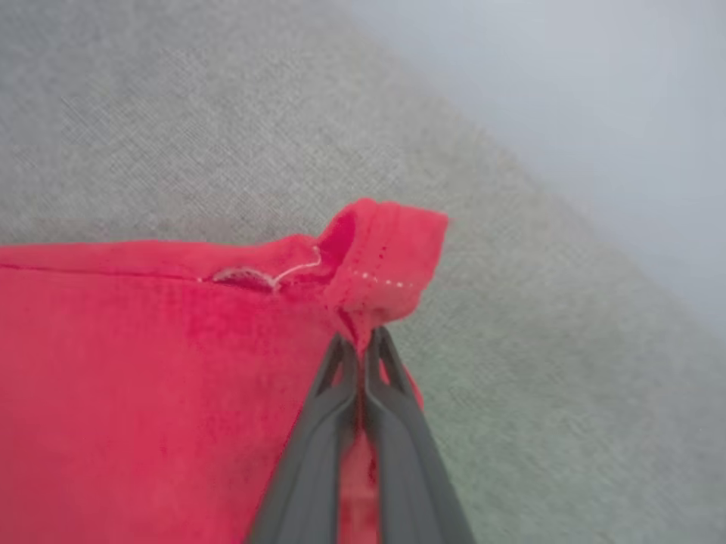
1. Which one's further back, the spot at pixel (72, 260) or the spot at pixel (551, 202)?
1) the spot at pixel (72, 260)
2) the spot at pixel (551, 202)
2
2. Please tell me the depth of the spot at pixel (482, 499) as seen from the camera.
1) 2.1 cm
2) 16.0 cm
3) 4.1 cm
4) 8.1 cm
2
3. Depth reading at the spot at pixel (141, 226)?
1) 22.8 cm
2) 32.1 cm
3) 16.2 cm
3
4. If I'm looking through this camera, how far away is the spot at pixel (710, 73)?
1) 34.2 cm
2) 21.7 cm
2
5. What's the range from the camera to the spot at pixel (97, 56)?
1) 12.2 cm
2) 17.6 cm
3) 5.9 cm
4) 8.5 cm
2
